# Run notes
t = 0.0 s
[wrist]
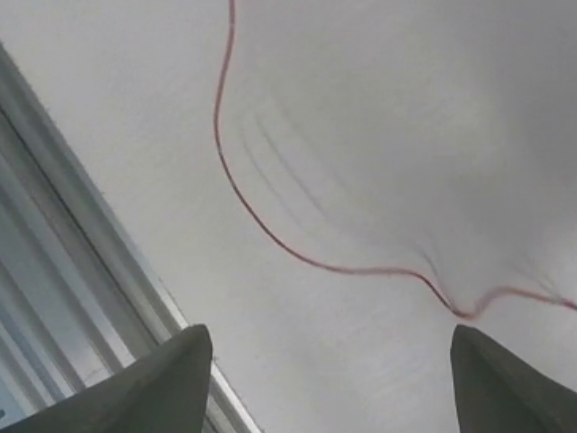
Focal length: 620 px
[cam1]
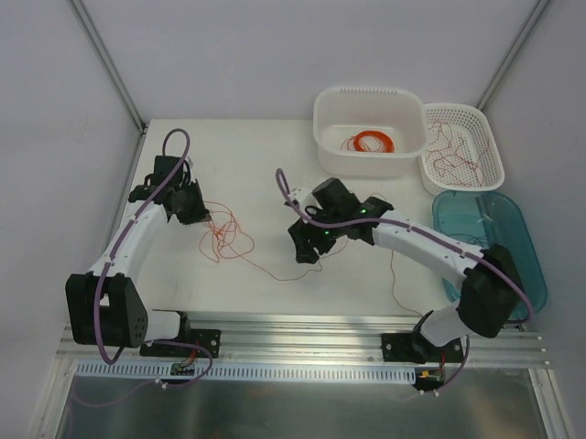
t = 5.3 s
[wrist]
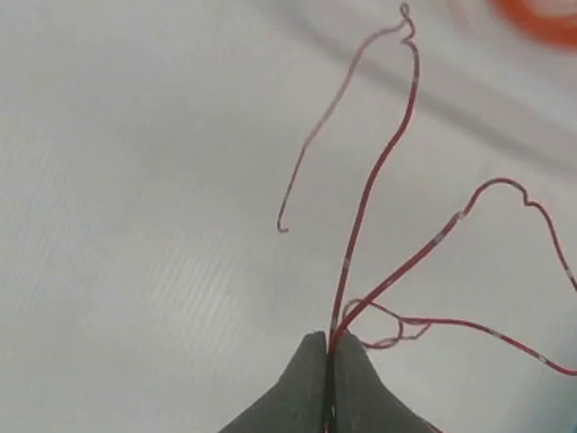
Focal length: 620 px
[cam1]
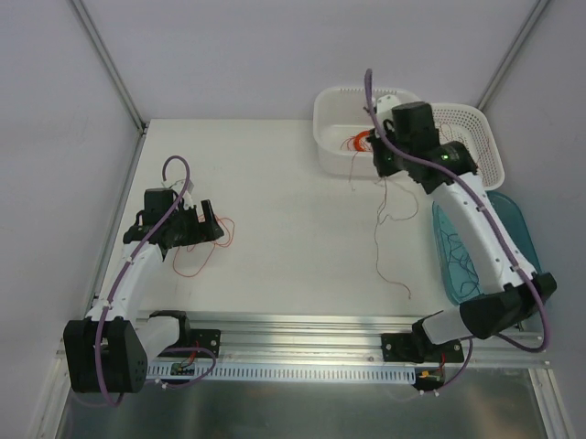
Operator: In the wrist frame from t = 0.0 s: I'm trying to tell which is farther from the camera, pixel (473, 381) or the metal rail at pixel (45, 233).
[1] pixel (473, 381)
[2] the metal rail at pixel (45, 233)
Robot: [2] the metal rail at pixel (45, 233)
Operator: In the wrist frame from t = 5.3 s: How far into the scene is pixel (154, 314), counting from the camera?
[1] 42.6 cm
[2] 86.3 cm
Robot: [1] 42.6 cm
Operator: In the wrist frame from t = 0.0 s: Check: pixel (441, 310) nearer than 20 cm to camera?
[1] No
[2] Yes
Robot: [1] No
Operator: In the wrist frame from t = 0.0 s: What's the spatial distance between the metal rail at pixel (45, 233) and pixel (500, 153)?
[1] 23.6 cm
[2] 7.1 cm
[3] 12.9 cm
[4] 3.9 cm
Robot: [1] 23.6 cm
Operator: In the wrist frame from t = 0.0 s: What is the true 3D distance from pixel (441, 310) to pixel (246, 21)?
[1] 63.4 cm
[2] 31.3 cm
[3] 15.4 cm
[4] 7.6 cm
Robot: [3] 15.4 cm
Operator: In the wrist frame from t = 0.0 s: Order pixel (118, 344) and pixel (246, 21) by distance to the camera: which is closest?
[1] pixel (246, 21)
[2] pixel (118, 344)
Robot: [1] pixel (246, 21)
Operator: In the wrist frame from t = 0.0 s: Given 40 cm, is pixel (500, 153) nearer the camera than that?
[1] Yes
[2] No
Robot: [1] Yes
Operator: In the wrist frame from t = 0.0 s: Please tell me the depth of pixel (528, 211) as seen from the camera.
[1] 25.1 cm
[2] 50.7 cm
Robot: [1] 25.1 cm
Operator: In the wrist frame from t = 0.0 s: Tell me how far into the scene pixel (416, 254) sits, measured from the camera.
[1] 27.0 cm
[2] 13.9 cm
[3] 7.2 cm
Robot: [1] 27.0 cm
